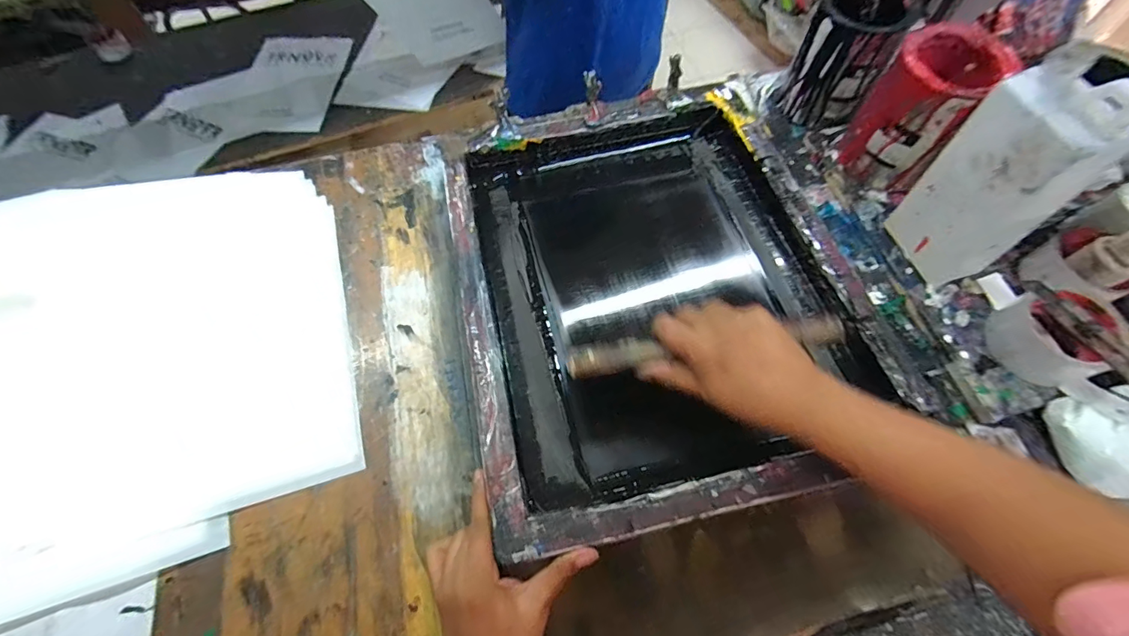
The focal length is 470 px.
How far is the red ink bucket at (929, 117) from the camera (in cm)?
54.3
